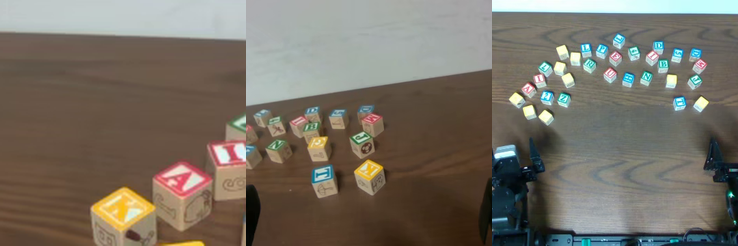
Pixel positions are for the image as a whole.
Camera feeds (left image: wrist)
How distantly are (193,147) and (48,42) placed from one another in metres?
0.283

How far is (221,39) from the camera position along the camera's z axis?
60.4 cm

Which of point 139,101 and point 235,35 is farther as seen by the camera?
point 235,35

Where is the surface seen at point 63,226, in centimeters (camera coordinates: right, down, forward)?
(-4.1, 7.1, 34.2)

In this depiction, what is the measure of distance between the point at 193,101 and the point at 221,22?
0.518ft

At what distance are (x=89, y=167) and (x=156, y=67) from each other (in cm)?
18.5

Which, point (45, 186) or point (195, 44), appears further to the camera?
point (195, 44)

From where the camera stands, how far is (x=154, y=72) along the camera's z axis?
540 millimetres

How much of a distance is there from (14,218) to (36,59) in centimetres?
27.3

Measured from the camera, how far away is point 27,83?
1.759 feet

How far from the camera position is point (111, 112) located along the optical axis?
0.471 metres

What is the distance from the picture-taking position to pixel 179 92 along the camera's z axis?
49.6cm

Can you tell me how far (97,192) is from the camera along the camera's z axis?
14.67 inches

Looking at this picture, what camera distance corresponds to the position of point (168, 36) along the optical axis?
2.025 ft

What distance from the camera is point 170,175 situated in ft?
1.106

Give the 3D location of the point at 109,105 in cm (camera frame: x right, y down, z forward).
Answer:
(-1.3, -1.7, 48.6)

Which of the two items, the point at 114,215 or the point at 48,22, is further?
the point at 48,22

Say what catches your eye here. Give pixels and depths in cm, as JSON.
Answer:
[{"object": "cube", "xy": [184, 195], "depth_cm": 31.9}]
